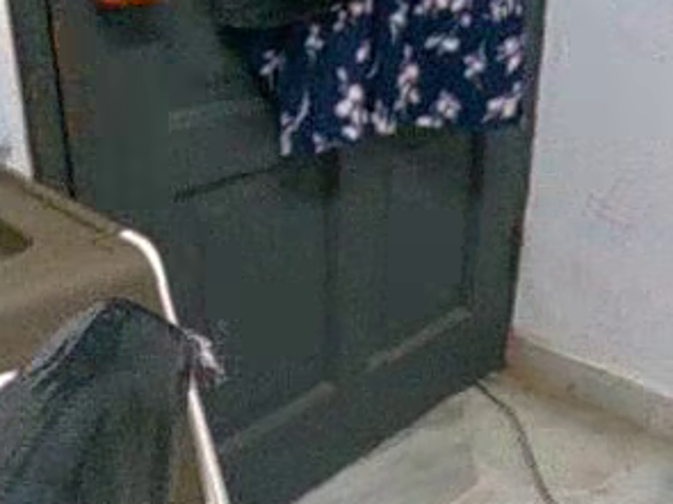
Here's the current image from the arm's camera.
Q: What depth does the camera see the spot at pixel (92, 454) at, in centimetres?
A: 7
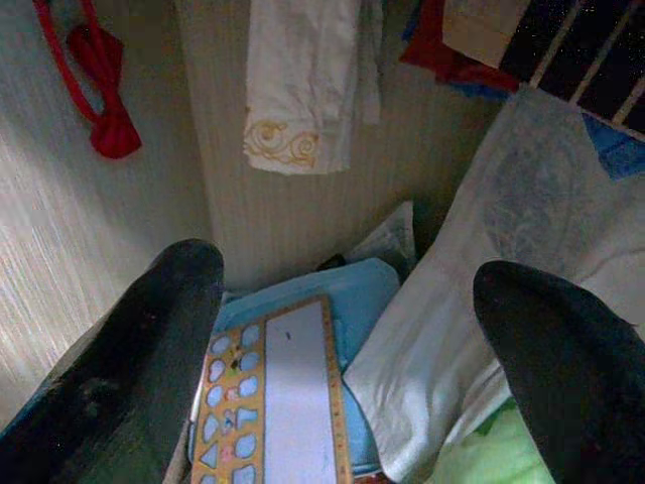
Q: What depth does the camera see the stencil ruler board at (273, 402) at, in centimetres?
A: 50
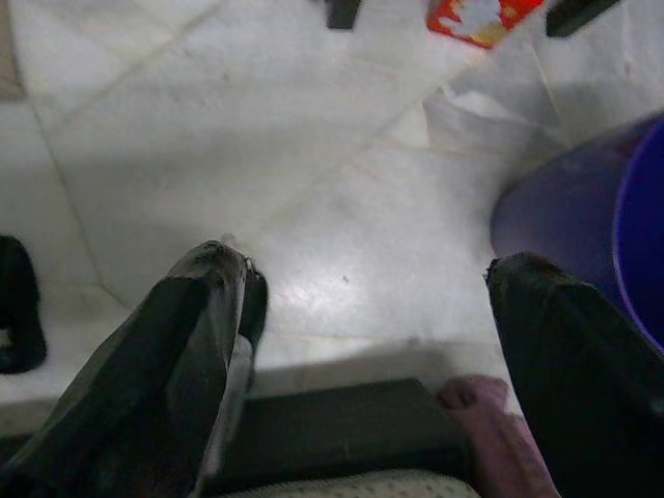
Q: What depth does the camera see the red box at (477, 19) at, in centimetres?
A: 57
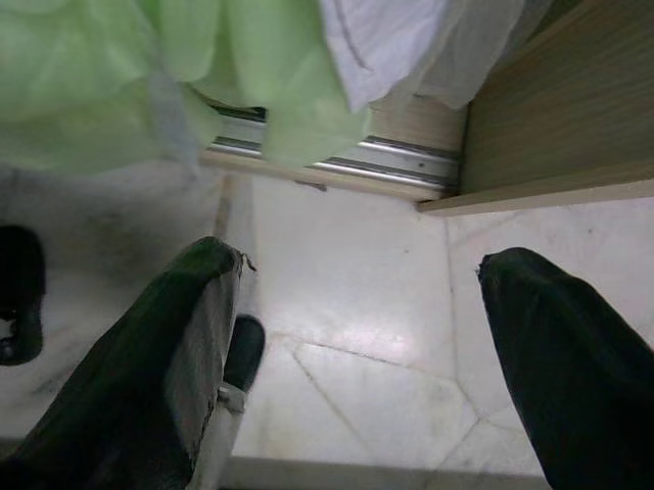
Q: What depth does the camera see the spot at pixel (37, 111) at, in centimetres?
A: 25
